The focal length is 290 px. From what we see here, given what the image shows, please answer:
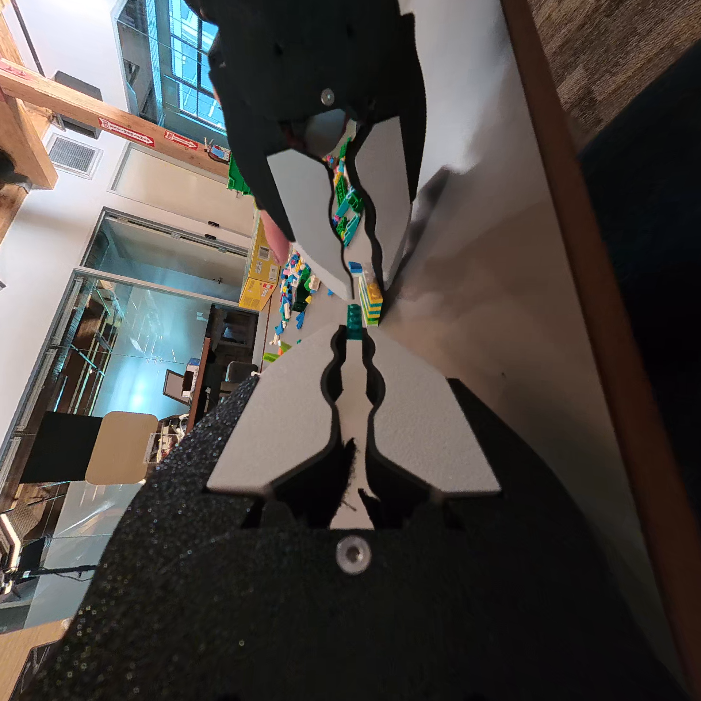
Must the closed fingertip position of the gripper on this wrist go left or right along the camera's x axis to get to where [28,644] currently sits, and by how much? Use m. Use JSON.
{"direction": "left", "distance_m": 0.433}

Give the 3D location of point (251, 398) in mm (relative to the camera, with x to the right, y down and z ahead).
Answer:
(-29, 14, 87)

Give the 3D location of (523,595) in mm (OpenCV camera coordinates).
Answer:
(26, 38, 45)

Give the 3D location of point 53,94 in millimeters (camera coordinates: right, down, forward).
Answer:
(-2668, -2298, 2638)

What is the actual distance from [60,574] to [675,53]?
2.534m

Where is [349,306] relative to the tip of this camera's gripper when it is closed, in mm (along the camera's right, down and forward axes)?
(-1, -15, 17)

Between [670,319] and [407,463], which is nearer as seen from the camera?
[407,463]

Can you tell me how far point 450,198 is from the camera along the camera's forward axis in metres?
0.160

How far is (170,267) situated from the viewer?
468.9 centimetres

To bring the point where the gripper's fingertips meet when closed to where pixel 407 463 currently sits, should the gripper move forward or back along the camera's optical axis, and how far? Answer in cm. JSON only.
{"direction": "back", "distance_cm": 7.5}

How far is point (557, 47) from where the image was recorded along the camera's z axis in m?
0.951

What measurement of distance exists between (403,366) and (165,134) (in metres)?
4.129

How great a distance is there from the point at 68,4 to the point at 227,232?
2.555 meters

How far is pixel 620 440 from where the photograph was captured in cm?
7.8

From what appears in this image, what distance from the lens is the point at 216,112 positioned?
4986 mm

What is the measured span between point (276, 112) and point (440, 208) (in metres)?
0.094

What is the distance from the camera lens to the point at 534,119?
12.2 centimetres

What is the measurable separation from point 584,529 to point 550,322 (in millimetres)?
65

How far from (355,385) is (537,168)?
15.9 centimetres

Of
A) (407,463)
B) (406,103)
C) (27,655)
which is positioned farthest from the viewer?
(27,655)

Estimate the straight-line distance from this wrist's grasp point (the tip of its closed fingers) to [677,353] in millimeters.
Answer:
179

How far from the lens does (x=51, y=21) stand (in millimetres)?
3191

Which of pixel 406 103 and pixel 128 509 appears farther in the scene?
pixel 406 103

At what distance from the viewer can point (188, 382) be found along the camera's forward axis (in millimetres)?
1906

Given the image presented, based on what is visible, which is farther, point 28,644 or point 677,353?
point 28,644

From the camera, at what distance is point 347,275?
17.8cm

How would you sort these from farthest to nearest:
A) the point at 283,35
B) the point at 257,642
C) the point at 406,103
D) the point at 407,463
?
the point at 406,103, the point at 283,35, the point at 407,463, the point at 257,642
